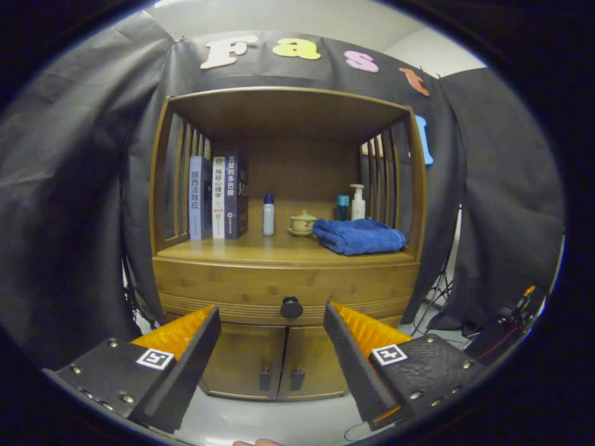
Q: Is the closed drawer at pixel column 285, row 284 less than 56 centimeters from the camera?
A: Yep.
Q: Camera-to-small bottle at pixel column 268, row 214 range? [cm] Roughly is fine. Number only.
A: 61
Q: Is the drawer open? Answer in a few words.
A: No, it's closed.
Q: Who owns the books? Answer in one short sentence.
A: The photo can't show who owns the books.
Q: Compared with point column 111, row 275, is the folded blue towel at pixel column 359, row 236 closer to the camera?
A: Yep.
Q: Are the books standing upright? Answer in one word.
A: Yes
